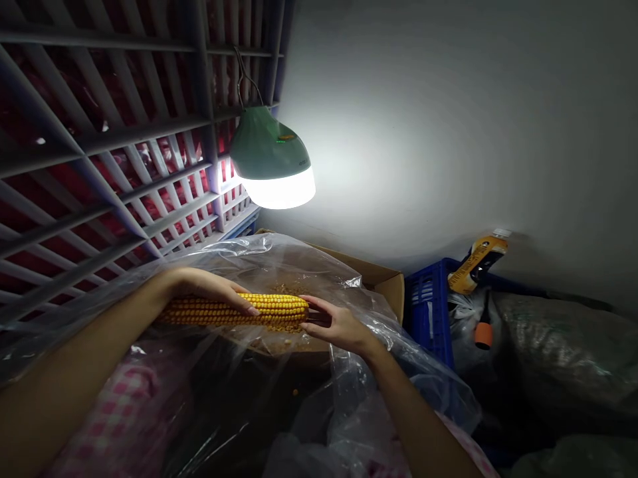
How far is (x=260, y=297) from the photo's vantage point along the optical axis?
1.024 feet

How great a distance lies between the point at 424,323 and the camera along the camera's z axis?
486 millimetres

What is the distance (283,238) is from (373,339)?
26.7 cm

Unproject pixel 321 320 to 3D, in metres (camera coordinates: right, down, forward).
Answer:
(0.005, 0.176, 0.340)

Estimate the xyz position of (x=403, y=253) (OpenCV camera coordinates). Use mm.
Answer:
(256, 58, 613)

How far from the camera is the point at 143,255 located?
10.42 inches

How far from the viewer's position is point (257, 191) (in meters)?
0.311

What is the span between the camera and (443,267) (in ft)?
1.745

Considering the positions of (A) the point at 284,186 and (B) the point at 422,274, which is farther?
(B) the point at 422,274

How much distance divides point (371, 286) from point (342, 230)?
29.5 cm

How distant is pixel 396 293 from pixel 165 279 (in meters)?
0.536

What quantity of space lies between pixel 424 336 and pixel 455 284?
17.6 cm

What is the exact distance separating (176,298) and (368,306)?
0.421m

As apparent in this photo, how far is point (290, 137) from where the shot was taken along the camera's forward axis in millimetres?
244

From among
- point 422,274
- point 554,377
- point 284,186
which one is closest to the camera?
point 284,186

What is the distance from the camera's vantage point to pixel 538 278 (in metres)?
0.518

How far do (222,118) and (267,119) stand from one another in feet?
0.146

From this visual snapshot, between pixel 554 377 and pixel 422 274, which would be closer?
pixel 554 377

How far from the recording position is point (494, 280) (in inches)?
22.76

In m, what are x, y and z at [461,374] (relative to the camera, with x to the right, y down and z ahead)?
(0.295, 0.370, 0.408)

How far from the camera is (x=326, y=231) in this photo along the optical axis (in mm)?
647

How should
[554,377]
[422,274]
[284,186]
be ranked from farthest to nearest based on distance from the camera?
[422,274] → [554,377] → [284,186]
